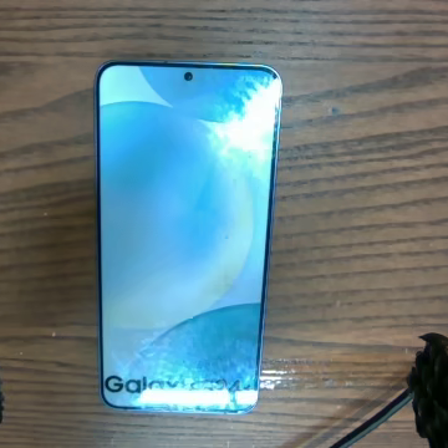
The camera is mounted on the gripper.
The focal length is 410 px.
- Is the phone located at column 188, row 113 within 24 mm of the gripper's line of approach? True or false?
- False.
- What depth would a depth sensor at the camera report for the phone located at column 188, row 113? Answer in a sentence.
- It's about 163 mm away.
